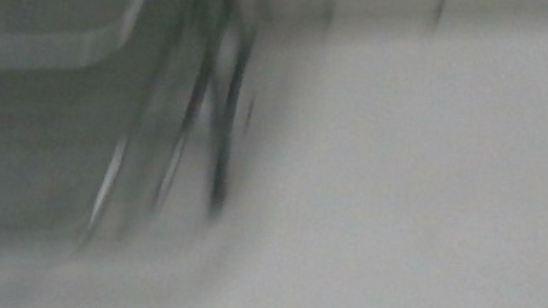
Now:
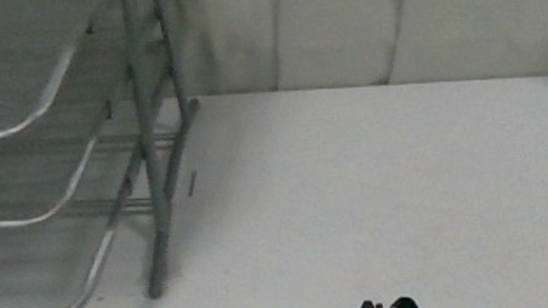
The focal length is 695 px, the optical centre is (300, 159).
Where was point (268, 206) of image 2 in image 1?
[323, 136]
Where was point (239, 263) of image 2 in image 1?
[295, 186]
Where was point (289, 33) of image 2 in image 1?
out of view
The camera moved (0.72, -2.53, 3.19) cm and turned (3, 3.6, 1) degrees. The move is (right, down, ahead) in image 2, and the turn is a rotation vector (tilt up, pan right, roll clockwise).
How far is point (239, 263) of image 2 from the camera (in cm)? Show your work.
In image 1: (295, 186)
Lens distortion: small
Without the rotation = (295, 186) rotated by (-3, -3.6, -1) degrees = (252, 223)
Disparity in y = 223 - 263 = -40 px
Pixels from centre = 223 - 159 = 64 px
Depth = (focal length * move down - pixels from centre * move ahead) / disparity = (695 * (-2.53) - 64 * 3.19) / (-40) = (-1758.35 - 204.16) / (-40) = -1962.51 / (-40) = 49.1 cm
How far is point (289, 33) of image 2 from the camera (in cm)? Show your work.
In image 1: out of view, so can't triangulate
Depth by eye ~ 67.5 cm
